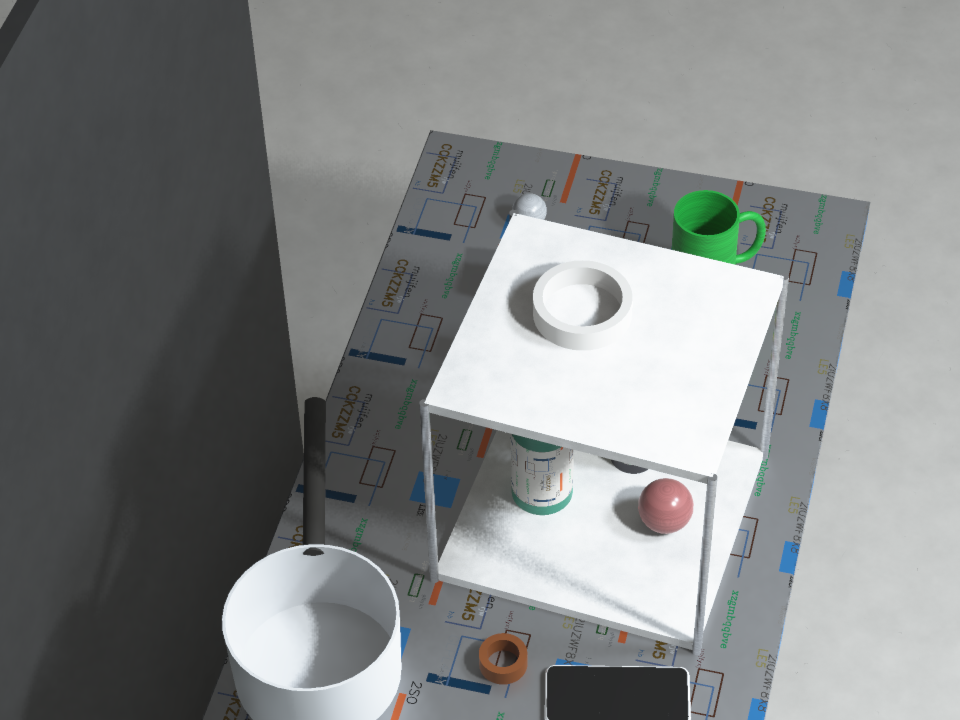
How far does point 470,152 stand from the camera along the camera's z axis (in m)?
2.779

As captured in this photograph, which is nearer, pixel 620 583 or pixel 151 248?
pixel 620 583

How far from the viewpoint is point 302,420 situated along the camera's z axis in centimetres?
349.7

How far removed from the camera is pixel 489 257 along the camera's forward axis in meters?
2.666

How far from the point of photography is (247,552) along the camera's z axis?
3.175 metres

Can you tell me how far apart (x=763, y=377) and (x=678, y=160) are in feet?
4.434

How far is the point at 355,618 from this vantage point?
7.669 feet

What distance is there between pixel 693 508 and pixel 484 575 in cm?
22.3

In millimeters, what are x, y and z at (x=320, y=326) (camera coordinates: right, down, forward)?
(-248, -52, 3620)

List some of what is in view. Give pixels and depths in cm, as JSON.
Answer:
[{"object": "ball", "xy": [530, 206], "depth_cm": 266.6}]

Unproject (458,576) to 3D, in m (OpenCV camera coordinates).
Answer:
(-0.022, 0.219, 2.359)

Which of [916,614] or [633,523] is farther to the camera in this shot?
[916,614]

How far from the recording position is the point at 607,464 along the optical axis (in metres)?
2.450

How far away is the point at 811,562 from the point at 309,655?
1185 millimetres

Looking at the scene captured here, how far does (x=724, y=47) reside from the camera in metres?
4.026

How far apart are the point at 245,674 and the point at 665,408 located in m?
0.469

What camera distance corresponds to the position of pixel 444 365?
219.0 cm

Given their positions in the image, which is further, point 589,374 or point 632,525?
point 632,525
